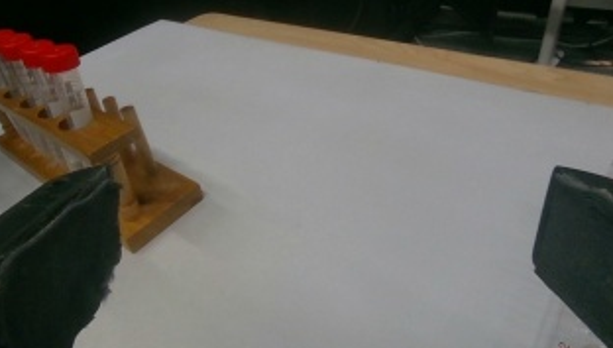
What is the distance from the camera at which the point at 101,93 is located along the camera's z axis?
1.605ft

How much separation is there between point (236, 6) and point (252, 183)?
1.561 m

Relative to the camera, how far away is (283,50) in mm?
529

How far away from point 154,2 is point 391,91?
119.5cm

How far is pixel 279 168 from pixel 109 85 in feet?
0.944

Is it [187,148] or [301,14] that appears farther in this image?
[301,14]

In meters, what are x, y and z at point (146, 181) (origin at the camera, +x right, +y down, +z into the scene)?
(-0.124, 0.006, 0.323)

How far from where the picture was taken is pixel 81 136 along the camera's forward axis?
9.93 inches

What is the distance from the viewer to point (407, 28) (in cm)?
193.3

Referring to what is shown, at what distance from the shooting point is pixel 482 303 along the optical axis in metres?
0.238

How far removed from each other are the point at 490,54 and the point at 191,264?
180.9cm

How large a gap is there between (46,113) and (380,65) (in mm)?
327

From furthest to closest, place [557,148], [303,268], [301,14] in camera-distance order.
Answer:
[301,14] > [557,148] > [303,268]

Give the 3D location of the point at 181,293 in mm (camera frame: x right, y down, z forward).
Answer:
(-77, 73, 261)

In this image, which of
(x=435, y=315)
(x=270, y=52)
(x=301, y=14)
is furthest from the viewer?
(x=301, y=14)

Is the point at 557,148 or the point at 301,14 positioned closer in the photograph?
the point at 557,148

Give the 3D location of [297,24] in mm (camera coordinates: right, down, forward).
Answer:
(-38, -599, 1689)

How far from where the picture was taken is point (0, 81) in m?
0.314

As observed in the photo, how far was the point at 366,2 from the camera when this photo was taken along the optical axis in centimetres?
158.8

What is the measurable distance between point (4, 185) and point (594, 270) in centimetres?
42.9

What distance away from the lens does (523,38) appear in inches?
73.73

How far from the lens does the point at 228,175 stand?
1.134ft

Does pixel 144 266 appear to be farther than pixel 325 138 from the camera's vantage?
No
